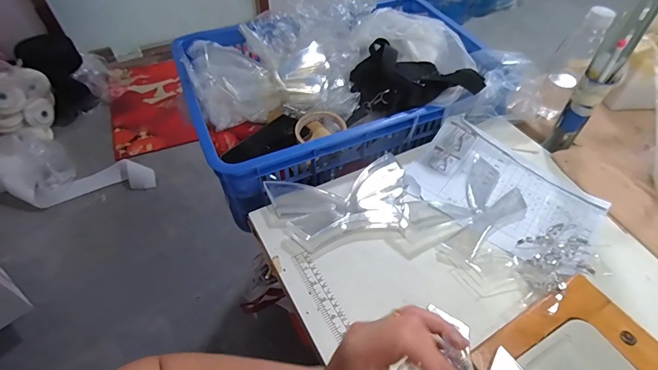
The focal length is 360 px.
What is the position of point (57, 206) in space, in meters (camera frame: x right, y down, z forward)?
(-1.035, 0.087, 1.403)

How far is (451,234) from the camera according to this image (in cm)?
50.7

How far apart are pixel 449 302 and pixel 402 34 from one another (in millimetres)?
526

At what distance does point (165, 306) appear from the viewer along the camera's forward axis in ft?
3.836

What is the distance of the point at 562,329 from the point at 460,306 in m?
0.115

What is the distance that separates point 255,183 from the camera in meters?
0.566

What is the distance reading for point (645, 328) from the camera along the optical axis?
0.399 metres

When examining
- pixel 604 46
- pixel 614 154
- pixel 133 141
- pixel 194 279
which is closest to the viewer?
pixel 604 46

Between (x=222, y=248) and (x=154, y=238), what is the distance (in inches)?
10.61

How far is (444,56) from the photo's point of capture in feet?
2.338

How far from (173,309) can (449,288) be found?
1011 mm

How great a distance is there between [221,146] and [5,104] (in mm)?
1368

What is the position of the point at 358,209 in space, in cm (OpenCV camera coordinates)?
(4.4, 3.7, 52.3)

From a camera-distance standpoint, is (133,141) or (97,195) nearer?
(97,195)

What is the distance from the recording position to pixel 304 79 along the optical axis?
65.2cm

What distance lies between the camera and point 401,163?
610mm

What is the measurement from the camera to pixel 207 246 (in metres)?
1.256

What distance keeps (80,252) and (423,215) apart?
1352 mm

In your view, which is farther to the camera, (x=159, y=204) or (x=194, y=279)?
(x=159, y=204)

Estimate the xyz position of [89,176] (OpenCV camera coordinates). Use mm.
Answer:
(-961, -32, 1478)

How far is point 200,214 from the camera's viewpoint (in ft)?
4.353

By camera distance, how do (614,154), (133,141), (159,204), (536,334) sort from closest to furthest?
(536,334) < (614,154) < (159,204) < (133,141)

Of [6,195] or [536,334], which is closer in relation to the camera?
[536,334]
